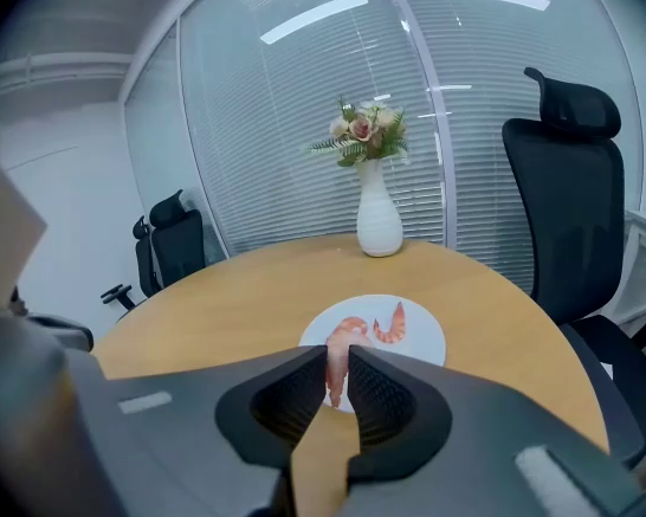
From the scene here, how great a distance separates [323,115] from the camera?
0.500m

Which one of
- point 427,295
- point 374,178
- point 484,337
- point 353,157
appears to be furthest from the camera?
point 374,178

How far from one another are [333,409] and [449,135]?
645 mm

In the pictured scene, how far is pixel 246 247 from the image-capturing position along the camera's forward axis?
0.913 metres

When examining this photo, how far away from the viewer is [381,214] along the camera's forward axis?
0.339 meters

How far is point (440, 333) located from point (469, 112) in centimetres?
59.5

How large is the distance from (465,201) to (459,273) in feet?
1.161

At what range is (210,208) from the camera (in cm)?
87.7

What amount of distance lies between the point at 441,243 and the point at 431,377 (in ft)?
1.967

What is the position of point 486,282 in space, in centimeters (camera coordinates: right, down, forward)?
(24.1, 3.5, 20.2)

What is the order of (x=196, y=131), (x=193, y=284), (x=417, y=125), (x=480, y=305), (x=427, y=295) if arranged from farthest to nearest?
(x=196, y=131), (x=193, y=284), (x=417, y=125), (x=427, y=295), (x=480, y=305)

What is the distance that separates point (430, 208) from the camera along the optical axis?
50.0 centimetres

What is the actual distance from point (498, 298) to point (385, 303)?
0.155 metres

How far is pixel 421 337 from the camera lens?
155mm

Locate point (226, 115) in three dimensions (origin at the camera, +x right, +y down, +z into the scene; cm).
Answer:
(-43.9, -63.0, 62.3)

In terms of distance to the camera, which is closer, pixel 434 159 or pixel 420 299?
pixel 420 299

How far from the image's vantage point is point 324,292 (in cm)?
30.1

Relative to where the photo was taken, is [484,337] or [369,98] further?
[369,98]

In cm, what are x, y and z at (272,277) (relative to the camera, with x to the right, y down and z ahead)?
(-11.9, 4.5, 41.6)

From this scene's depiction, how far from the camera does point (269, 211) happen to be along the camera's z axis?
75.3 cm

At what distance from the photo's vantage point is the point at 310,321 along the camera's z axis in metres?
0.242

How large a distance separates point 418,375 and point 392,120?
34.9cm

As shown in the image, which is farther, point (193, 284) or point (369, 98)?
point (193, 284)
